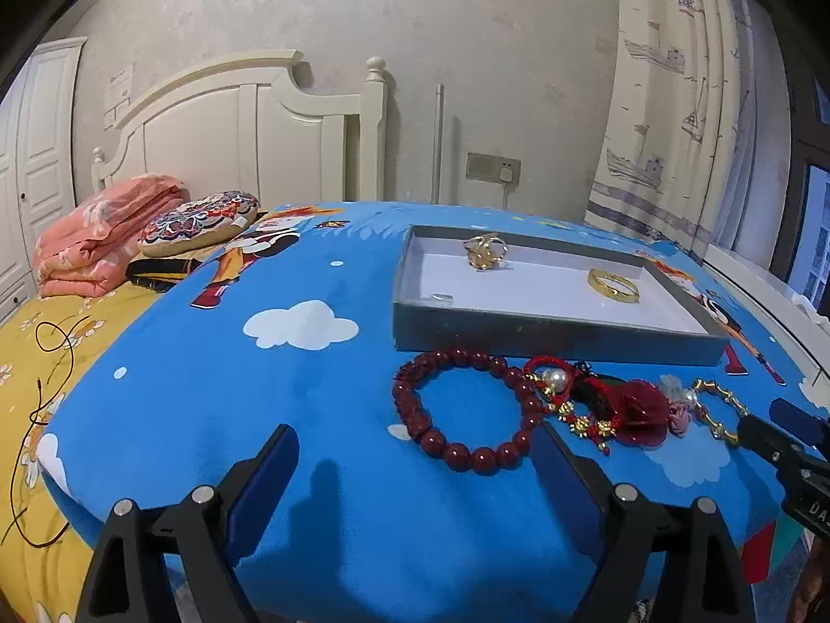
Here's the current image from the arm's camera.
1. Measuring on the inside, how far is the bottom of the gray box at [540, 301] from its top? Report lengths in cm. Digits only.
3
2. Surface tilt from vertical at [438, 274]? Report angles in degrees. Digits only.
89
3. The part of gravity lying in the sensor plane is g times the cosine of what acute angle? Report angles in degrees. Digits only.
31
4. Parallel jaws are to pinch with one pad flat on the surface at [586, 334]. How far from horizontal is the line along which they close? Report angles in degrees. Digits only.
1
